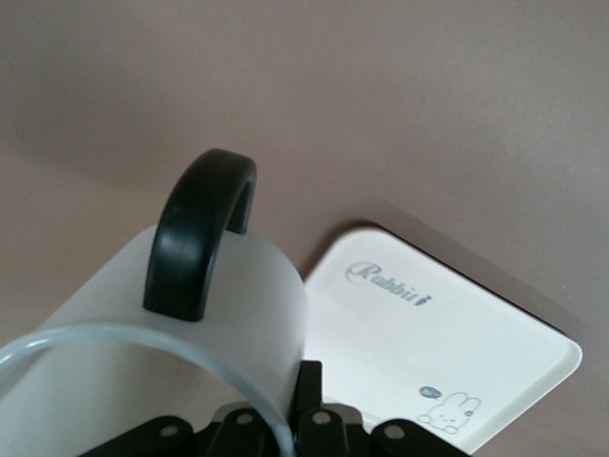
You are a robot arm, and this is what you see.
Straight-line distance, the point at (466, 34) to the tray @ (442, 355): 30.5 centimetres.
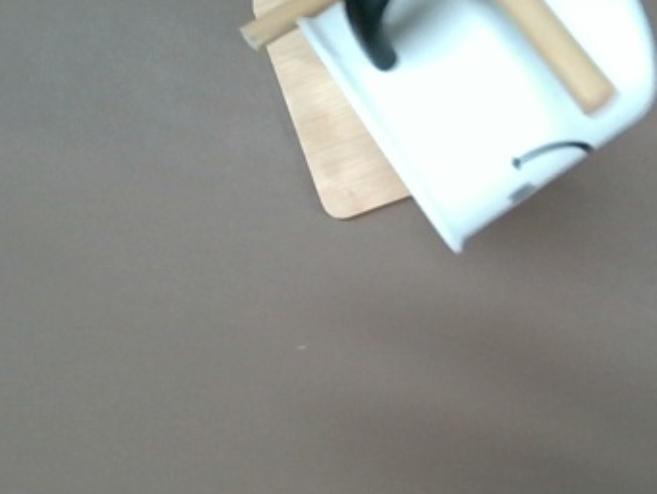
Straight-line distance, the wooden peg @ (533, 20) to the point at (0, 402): 47.8 centimetres.
